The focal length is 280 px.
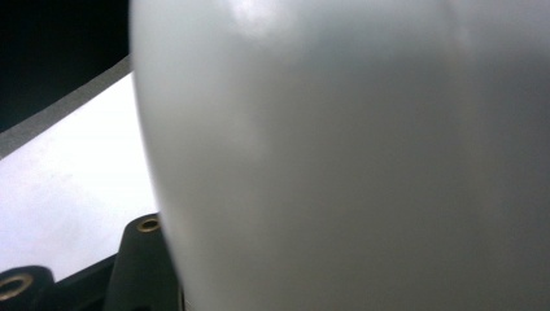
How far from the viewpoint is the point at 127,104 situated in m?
0.393

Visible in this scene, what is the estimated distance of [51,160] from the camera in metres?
0.337

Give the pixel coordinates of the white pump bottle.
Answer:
(337, 156)

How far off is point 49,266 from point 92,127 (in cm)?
17.7

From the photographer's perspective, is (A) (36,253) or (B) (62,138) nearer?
(A) (36,253)

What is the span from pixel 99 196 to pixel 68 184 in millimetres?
44

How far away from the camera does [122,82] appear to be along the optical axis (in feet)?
1.382

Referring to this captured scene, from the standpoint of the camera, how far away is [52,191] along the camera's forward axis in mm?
313

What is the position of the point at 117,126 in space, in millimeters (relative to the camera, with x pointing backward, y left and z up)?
(-370, 207, 38)

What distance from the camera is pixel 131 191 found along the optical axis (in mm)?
313

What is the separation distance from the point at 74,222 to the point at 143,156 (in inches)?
3.86

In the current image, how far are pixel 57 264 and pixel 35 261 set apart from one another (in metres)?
0.023

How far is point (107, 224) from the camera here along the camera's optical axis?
0.951ft

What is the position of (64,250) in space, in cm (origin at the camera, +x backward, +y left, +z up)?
(-27.5, 20.7, -9.4)

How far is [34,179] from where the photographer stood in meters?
0.322

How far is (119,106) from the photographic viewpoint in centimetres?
39.1
